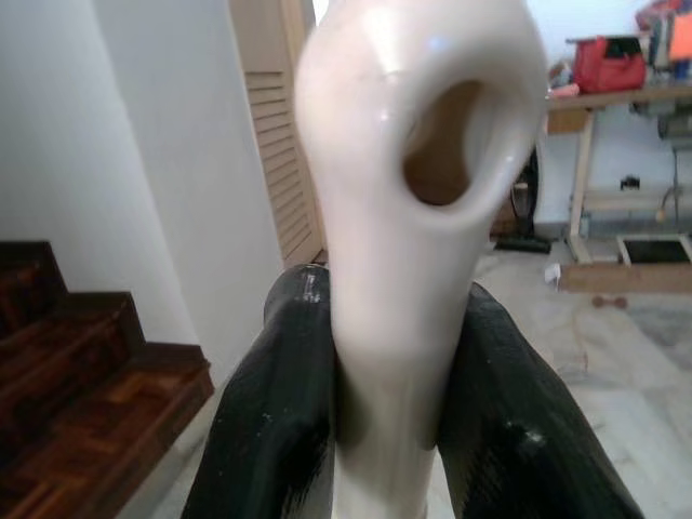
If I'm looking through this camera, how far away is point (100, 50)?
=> Around 91.5 centimeters
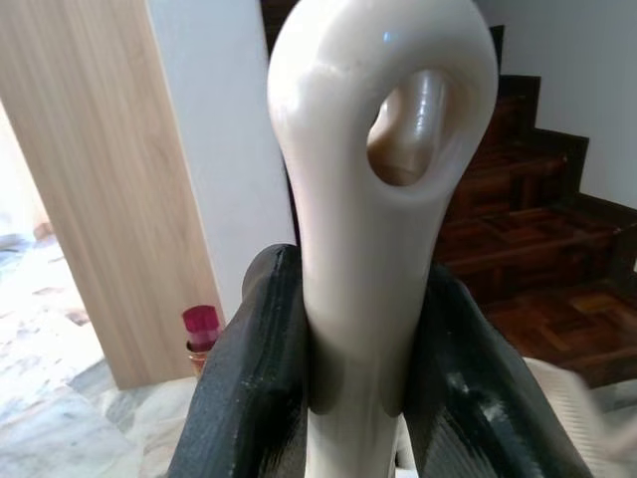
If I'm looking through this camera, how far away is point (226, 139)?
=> Around 60.5 centimeters
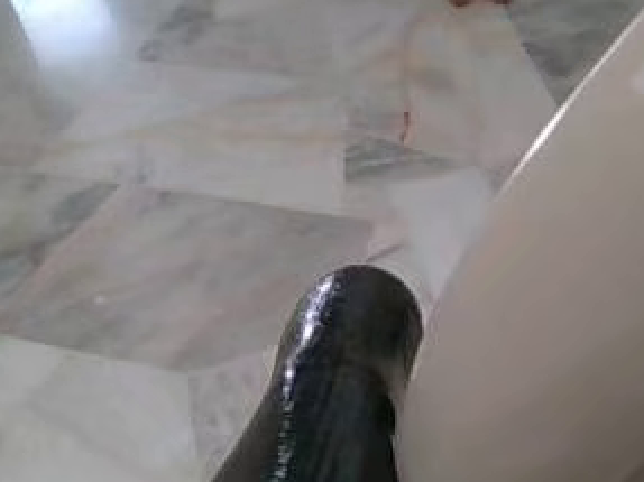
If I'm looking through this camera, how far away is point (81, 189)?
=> Around 131.8 centimeters
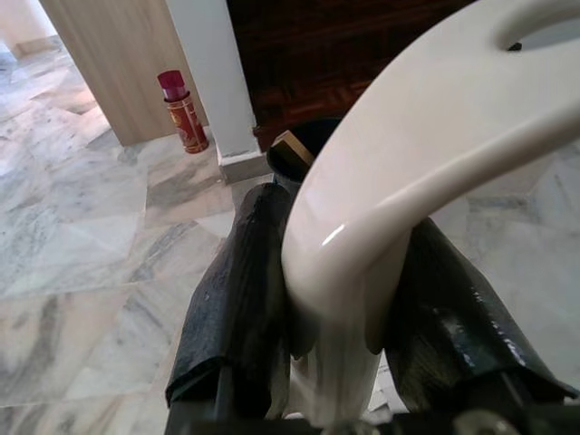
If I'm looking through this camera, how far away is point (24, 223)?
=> Around 127.7 centimeters
